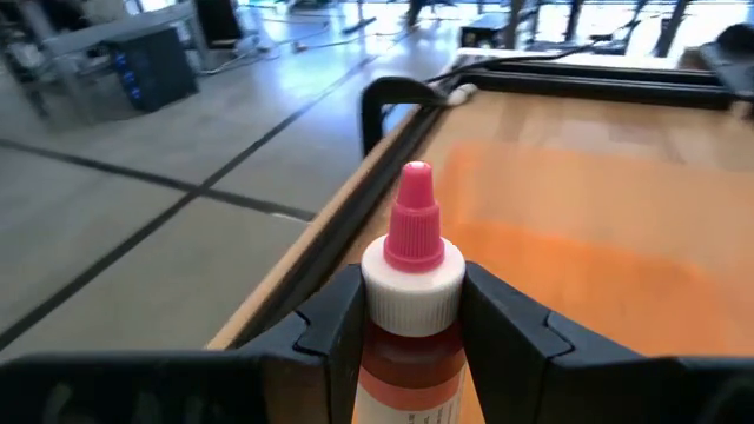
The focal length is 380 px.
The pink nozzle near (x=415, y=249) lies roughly 2 cm from the fingertips.
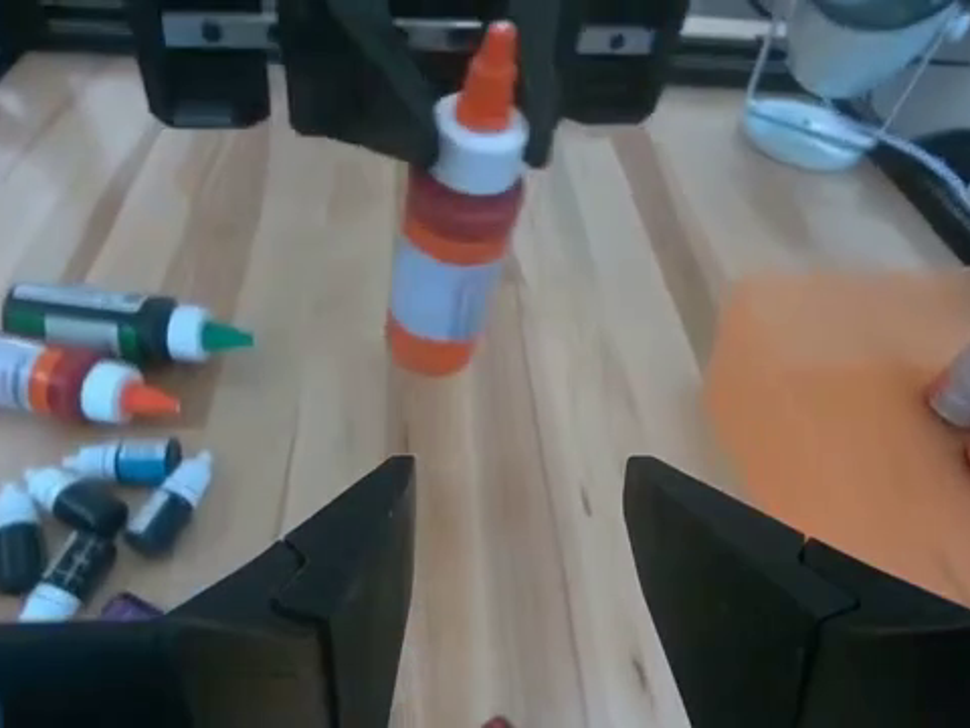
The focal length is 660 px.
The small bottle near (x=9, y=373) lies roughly 28 cm from the fingertips.
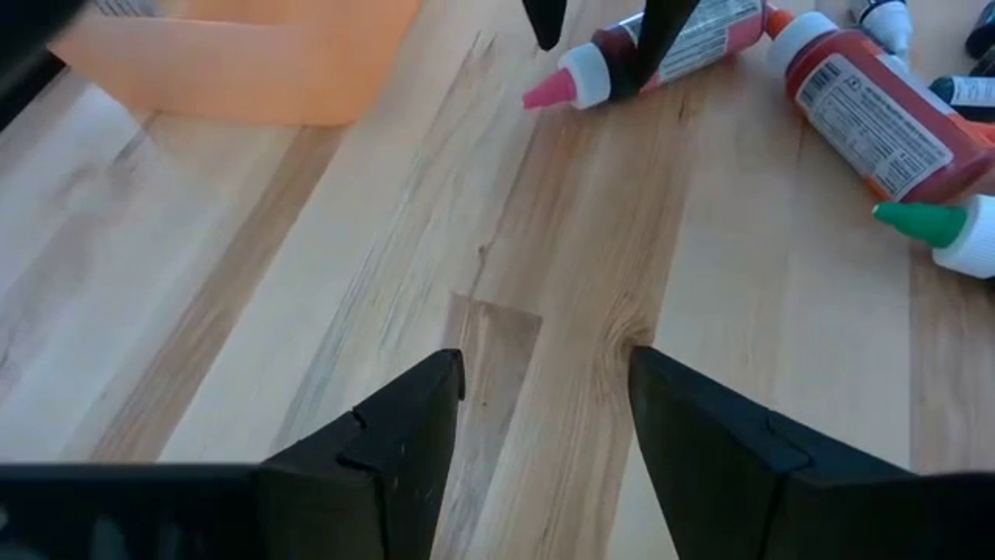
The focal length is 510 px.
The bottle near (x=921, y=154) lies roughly 17 cm from the fingertips.
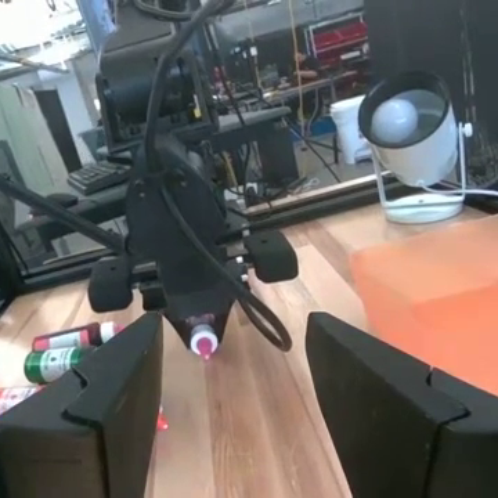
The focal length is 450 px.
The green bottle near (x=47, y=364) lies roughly 40 cm from the fingertips.
